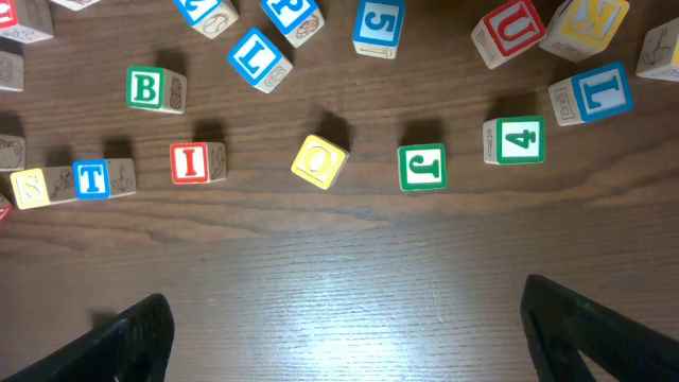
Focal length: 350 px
### will need to grip the yellow-faced cube located at (321,157), how wide is it
(Unit: cm) Leave out the unit.
3.1

### Tell me how far into the scene the green-faced cube located at (515,137) sits, measured from the camera. (Unit: cm) Leave out the unit.
22.1

